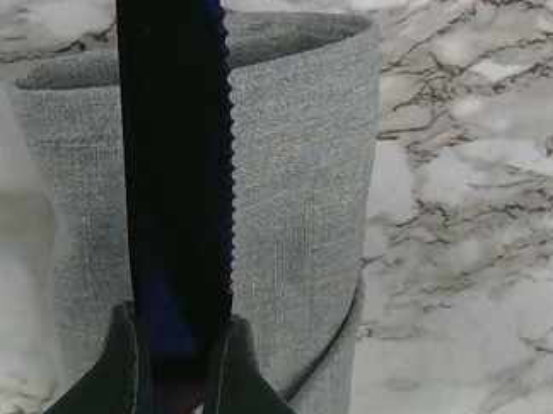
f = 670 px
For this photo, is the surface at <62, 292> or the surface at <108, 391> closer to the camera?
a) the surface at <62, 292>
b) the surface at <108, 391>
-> b) the surface at <108, 391>
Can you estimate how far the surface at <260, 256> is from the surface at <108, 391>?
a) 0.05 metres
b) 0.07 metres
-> b) 0.07 metres
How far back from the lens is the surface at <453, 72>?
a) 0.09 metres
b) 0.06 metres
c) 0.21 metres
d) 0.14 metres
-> c) 0.21 metres
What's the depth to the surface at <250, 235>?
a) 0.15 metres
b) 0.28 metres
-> a) 0.15 metres
